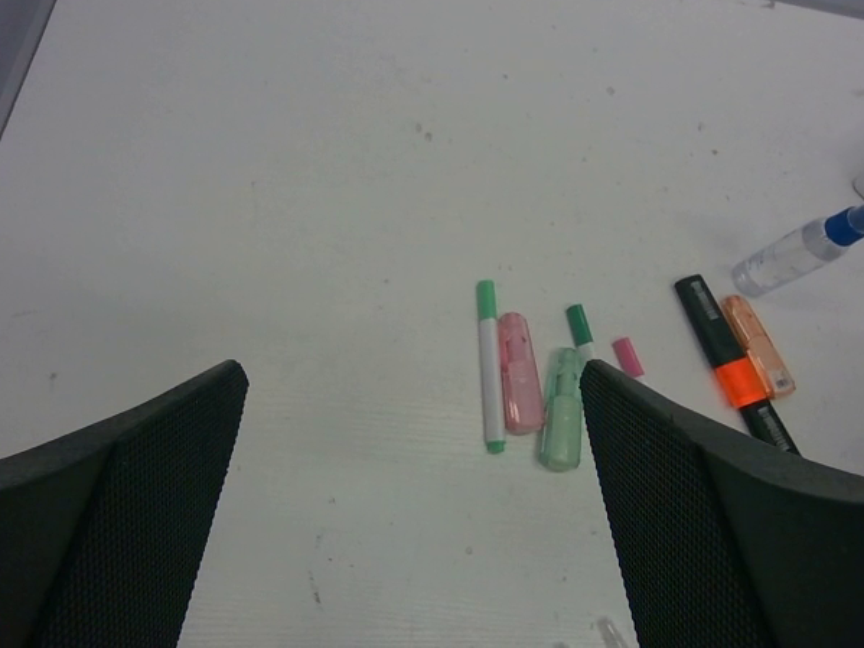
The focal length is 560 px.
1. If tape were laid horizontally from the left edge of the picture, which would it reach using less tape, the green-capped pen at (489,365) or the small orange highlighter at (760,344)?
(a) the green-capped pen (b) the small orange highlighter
(a) the green-capped pen
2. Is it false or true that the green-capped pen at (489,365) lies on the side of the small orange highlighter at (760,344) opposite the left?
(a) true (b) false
(b) false
